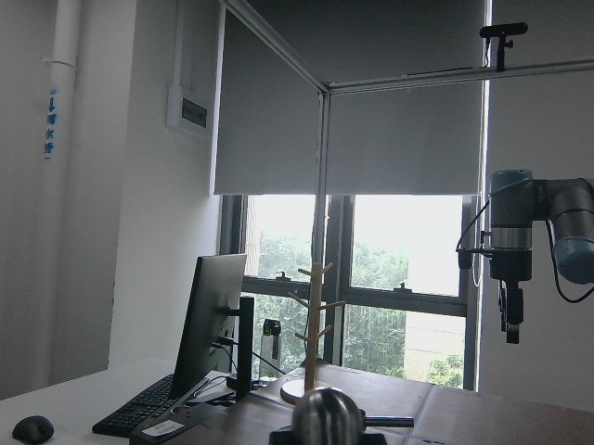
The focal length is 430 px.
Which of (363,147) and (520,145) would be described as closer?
(520,145)

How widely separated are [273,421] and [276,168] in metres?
2.160

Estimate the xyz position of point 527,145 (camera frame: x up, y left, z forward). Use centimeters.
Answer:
(42.7, -122.7, 229.9)

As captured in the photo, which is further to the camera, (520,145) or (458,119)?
(458,119)

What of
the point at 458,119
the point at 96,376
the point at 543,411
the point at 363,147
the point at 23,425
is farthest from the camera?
the point at 363,147

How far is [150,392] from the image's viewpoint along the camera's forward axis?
1317 mm

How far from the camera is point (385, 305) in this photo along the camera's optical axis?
2829 millimetres

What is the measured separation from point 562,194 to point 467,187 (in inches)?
69.38

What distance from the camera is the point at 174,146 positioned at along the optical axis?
2720 mm

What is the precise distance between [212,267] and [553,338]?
1.941m

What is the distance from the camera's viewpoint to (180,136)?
9.112 feet

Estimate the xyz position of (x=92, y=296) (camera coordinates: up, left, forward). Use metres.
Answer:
(-0.385, 1.106, 2.328)

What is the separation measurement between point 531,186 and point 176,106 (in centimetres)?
229.5

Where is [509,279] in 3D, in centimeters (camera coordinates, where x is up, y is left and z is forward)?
(-10.4, -40.4, 82.3)

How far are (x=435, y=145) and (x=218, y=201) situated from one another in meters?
1.578

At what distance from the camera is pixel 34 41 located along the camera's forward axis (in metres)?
2.478

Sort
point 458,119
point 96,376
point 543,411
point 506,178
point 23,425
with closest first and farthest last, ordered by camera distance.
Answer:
point 506,178, point 23,425, point 543,411, point 96,376, point 458,119

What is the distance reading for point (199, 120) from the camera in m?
2.897

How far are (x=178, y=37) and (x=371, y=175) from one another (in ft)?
4.873

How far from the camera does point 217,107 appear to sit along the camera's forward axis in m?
3.154

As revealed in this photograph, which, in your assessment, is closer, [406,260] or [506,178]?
[506,178]

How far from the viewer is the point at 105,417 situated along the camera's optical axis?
1.155 meters

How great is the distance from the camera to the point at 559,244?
0.710m
